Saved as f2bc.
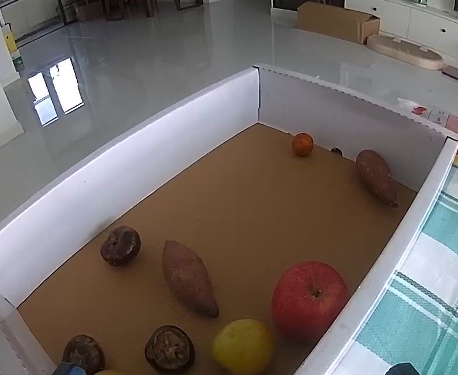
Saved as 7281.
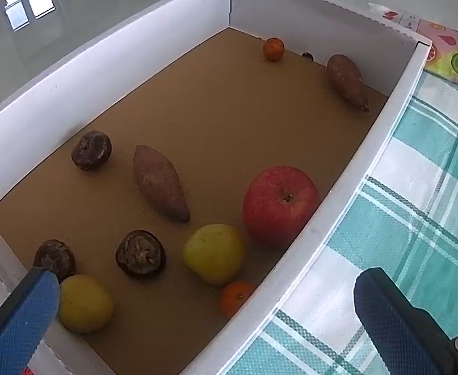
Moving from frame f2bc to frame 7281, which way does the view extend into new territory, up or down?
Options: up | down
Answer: down
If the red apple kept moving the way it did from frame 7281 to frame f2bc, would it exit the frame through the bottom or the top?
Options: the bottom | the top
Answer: the bottom
